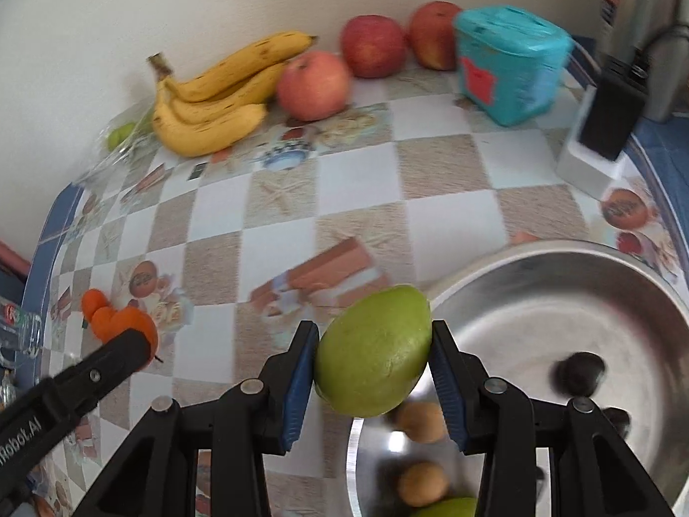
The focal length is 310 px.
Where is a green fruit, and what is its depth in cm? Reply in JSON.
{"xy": [372, 354], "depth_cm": 9.2}
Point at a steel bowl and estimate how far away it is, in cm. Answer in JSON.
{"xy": [533, 304], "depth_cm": 16.1}
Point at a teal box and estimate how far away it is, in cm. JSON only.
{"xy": [510, 52], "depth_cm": 16.1}
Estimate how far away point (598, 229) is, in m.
0.174
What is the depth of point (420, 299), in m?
0.108
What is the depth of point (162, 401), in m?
0.062
